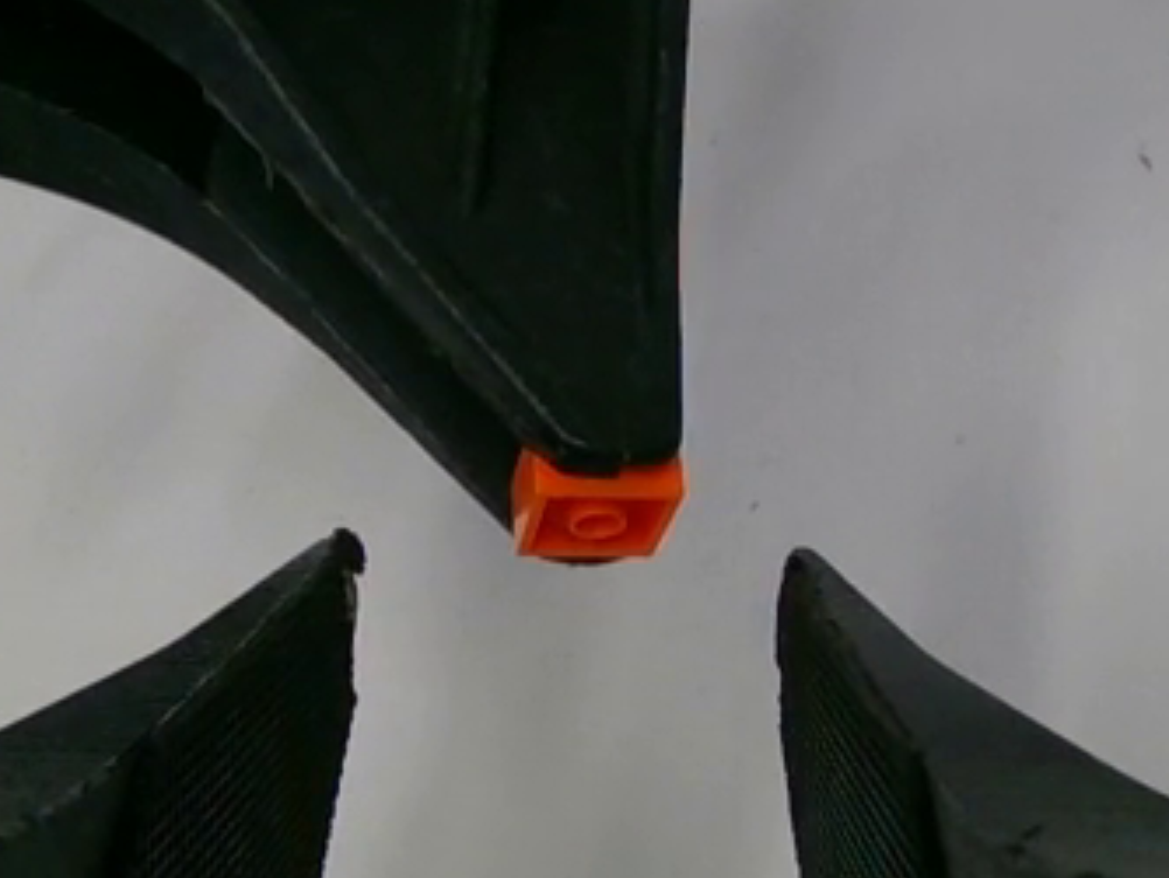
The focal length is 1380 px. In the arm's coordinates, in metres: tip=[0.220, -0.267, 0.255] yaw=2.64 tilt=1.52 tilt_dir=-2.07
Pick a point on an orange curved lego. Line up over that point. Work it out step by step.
Orange curved lego: pixel (568, 515)
Where the gripper would land: (560, 573)
Offset right in the image ≈ 0.003 m
Offset up in the image ≈ 0.001 m
Image right, in the arm's axes = (cos(yaw), sin(yaw)) = (cos(2.64), sin(2.64)) = (-0.877, 0.481)
Image up, in the arm's axes = (-sin(yaw), cos(yaw)) = (-0.481, -0.877)
Move = offset right × image right + offset up × image up = 0.003 × (-0.877, 0.481) + 0.001 × (-0.481, -0.877) = (-0.003, 0.001) m
New position = tip + move = (0.220, -0.267) + (-0.003, 0.001) = (0.217, -0.266) m
Length of the move = √((-0.003)² + 0.001²) = 0.003 m
Already lined up (within 0.02 m)? 0.003 < 0.02, so yes
